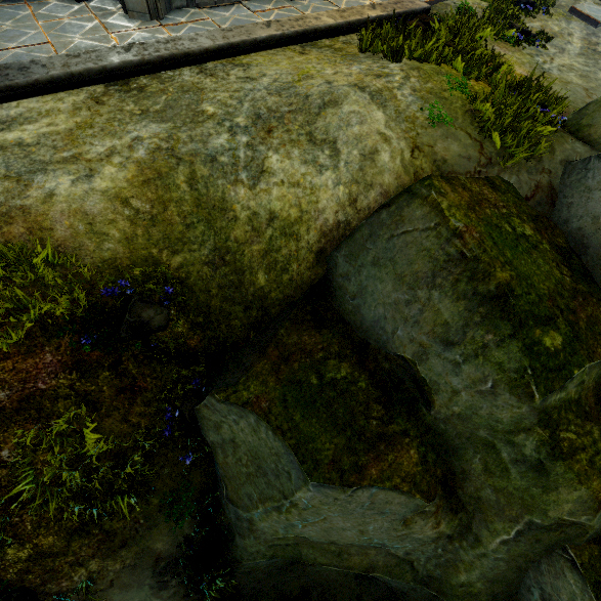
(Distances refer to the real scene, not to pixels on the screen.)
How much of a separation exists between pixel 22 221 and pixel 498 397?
20.2ft

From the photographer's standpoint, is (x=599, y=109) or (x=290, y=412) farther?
(x=599, y=109)

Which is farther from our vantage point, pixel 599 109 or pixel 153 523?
pixel 599 109

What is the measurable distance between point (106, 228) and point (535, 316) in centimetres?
541

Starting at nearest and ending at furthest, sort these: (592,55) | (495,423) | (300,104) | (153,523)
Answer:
(495,423), (153,523), (300,104), (592,55)

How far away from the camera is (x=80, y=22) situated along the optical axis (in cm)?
689

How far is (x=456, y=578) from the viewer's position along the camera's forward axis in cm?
436

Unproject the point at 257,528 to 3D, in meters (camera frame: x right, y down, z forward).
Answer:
(-0.66, 3.49, 4.89)

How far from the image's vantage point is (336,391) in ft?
14.4

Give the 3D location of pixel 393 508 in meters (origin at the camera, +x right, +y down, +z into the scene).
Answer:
(1.11, 2.49, 3.87)

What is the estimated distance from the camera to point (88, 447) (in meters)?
3.81

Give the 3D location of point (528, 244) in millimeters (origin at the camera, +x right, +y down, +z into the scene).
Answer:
(2907, -711, 4264)

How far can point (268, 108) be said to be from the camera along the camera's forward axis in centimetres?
564

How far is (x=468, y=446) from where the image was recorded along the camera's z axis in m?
3.96

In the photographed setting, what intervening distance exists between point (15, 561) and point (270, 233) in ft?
16.7

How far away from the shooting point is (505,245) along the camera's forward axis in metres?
3.99

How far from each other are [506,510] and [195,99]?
7.55 metres

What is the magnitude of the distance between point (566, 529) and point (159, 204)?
21.1 feet

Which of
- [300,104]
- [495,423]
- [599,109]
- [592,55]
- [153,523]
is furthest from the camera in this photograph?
[592,55]

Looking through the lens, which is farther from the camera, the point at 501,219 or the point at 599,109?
the point at 599,109

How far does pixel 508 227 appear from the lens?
4276mm

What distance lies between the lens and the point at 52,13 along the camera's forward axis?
23.0 feet

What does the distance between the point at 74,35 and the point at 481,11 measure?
404 inches
